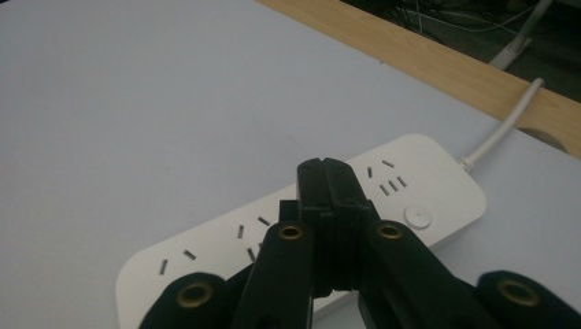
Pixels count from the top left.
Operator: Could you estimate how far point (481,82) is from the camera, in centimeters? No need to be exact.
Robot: 30 cm
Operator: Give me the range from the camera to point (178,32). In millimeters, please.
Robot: 327 mm
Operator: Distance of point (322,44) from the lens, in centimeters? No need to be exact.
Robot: 31 cm
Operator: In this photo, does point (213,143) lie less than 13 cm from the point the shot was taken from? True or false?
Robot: false
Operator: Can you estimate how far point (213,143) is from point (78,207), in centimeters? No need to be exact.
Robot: 10 cm
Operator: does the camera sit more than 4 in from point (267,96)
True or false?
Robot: true
